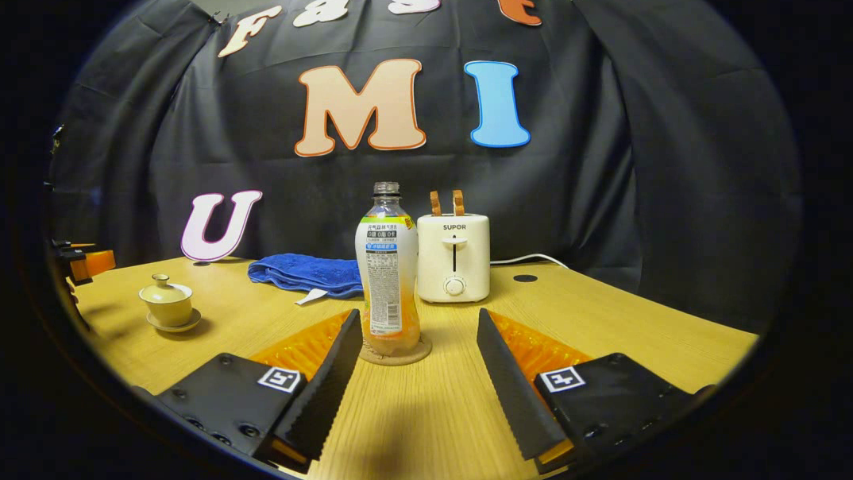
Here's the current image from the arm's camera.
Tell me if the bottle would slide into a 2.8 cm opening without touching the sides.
no
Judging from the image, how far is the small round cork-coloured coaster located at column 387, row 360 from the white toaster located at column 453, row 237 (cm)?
roughly 23.5 cm
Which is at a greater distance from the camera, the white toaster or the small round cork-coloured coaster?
the white toaster
